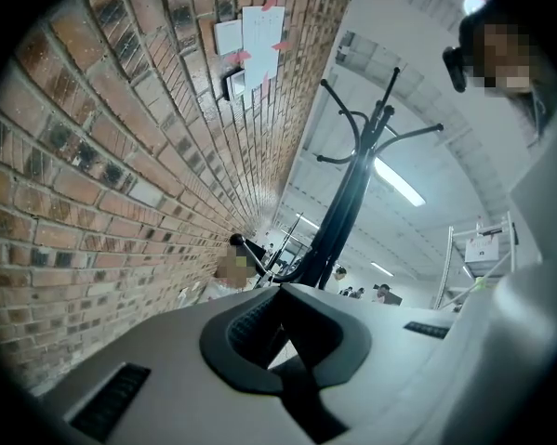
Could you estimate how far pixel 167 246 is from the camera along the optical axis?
0.505 metres

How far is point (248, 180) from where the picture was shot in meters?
0.934

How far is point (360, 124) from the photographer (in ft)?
4.223

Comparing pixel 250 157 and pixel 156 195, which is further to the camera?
pixel 250 157

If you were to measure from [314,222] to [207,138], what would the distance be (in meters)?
3.857

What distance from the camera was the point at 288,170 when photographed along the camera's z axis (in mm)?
2025

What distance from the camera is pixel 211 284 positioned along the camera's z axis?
141.3 cm

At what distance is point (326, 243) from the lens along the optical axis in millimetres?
227

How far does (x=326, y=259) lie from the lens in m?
0.221

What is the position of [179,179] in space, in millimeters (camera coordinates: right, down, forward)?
(-321, -138, 386)

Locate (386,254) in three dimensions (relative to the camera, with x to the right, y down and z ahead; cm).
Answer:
(317.2, 93.9, 351.0)

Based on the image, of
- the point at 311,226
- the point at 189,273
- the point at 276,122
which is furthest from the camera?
the point at 311,226

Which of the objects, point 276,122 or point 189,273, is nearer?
point 276,122

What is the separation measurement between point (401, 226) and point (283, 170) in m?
2.591

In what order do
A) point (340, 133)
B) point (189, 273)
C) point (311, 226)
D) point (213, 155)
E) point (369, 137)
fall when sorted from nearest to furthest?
point (369, 137)
point (213, 155)
point (189, 273)
point (340, 133)
point (311, 226)

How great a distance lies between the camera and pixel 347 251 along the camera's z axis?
4388mm

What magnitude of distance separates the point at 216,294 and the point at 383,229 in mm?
3387

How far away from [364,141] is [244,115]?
0.452 meters

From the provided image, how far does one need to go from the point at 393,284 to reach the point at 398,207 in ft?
11.472

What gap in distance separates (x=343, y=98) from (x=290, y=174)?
142.2 cm

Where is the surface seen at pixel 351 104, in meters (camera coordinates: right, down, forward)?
(0.815, -1.300, 1.167)

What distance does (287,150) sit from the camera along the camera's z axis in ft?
4.429

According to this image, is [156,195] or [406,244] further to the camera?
[406,244]
